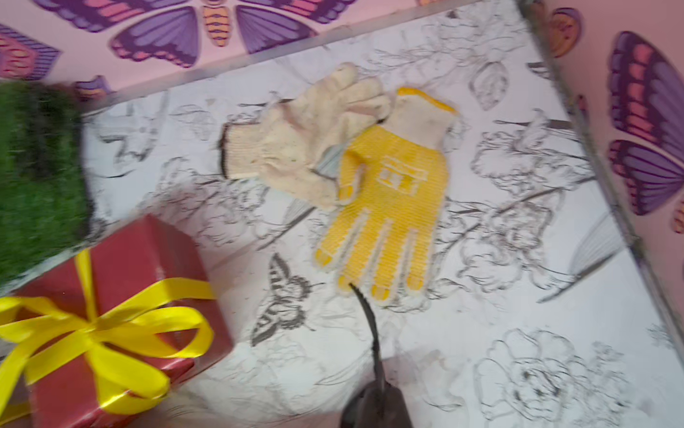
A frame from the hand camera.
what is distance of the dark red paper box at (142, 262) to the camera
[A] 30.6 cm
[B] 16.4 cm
A

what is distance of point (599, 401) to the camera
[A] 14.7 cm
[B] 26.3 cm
B

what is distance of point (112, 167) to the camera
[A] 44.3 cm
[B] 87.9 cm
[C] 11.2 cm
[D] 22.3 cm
A

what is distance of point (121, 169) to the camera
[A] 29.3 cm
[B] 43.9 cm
B

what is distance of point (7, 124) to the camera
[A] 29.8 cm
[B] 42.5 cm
B

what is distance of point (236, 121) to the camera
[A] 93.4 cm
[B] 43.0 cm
B

